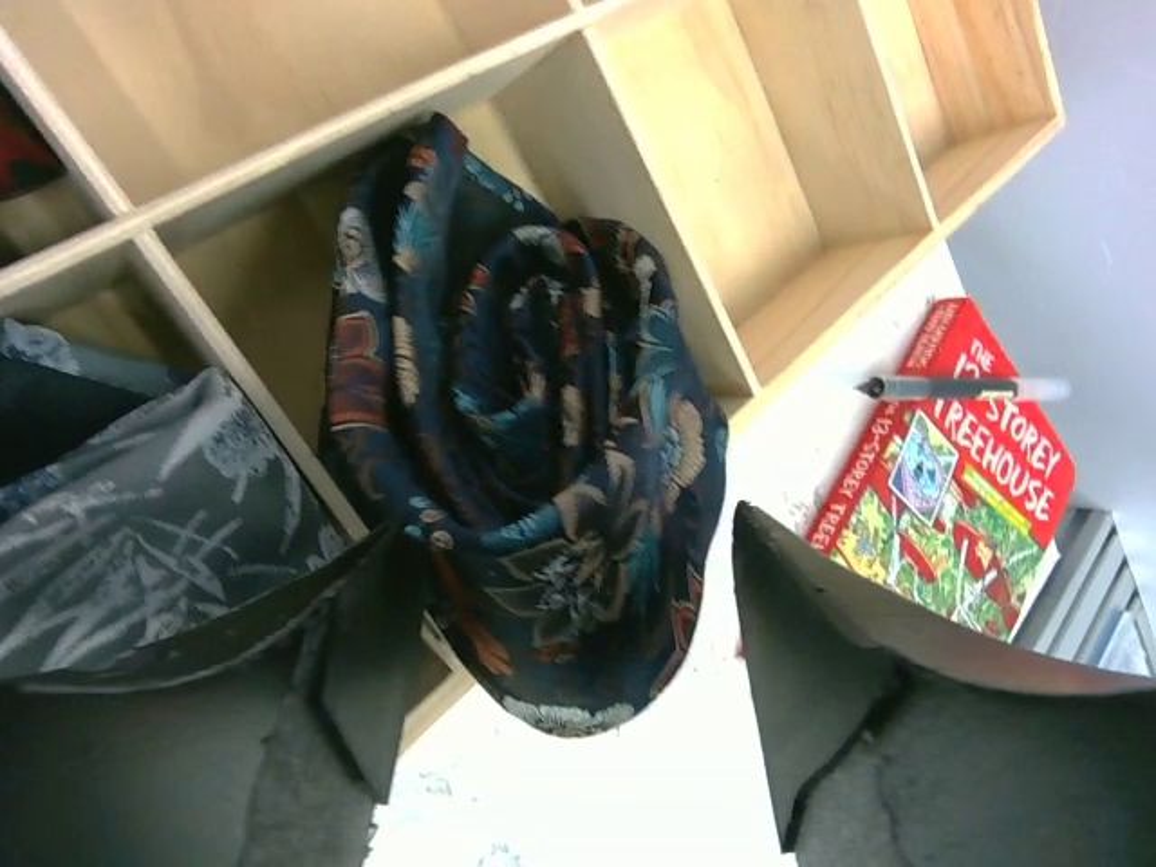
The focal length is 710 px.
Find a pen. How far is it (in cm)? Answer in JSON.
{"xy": [893, 389], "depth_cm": 28.3}
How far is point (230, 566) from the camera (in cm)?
11.5
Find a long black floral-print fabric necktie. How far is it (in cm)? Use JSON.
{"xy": [524, 414], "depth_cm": 13.6}
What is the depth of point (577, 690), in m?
0.127
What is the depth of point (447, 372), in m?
0.136
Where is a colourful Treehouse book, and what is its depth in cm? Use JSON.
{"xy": [945, 504], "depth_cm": 31.5}
